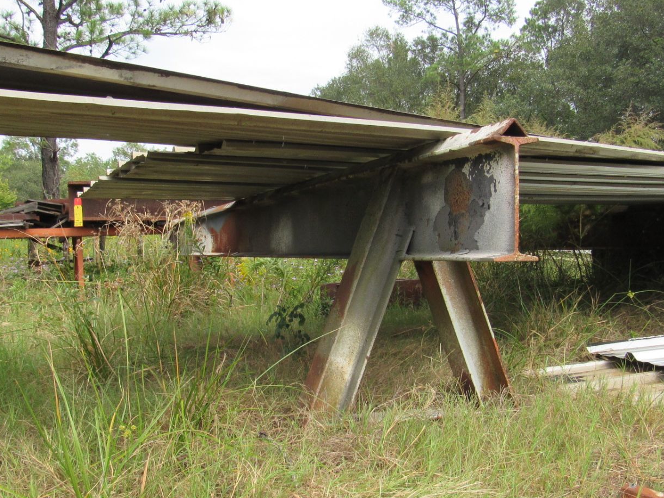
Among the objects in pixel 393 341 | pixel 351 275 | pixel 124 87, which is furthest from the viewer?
pixel 393 341

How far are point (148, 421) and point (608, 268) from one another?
19.8 feet

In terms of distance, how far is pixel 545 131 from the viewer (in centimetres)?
926

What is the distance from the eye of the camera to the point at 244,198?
554 centimetres

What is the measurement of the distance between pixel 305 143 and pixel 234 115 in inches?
29.0

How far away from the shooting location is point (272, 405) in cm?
343

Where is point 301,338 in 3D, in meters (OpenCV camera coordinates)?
(-0.24, 0.71, 5.08)

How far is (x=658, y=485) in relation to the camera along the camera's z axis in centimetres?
273

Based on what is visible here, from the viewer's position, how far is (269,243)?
5.13 meters

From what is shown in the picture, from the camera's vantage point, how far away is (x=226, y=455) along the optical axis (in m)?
2.69

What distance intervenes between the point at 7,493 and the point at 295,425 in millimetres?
1357

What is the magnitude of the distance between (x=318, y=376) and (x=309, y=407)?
0.63ft

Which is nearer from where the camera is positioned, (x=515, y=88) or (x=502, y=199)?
(x=502, y=199)

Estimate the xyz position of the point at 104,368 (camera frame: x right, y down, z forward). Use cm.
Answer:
(-138, 72, 383)

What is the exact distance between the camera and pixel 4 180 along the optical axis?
33049 mm

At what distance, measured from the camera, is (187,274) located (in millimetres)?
4307

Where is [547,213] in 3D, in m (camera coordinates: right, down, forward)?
(2.44, -0.40, 7.48)

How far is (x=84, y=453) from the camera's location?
2.50m

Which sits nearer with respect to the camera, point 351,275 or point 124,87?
point 124,87

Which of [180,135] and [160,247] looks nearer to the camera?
[180,135]

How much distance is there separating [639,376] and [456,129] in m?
2.18

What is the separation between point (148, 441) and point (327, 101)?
1.85 meters

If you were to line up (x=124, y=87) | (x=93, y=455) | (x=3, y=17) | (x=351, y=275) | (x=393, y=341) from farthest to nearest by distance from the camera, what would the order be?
(x=3, y=17), (x=393, y=341), (x=351, y=275), (x=124, y=87), (x=93, y=455)
